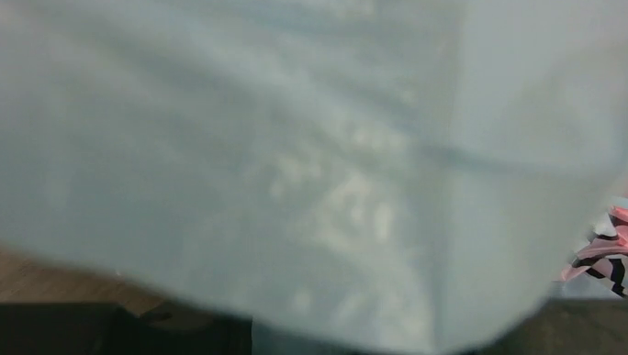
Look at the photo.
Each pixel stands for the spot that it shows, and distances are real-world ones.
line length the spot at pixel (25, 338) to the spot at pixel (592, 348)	2 inches.
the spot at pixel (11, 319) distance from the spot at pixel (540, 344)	2 inches.
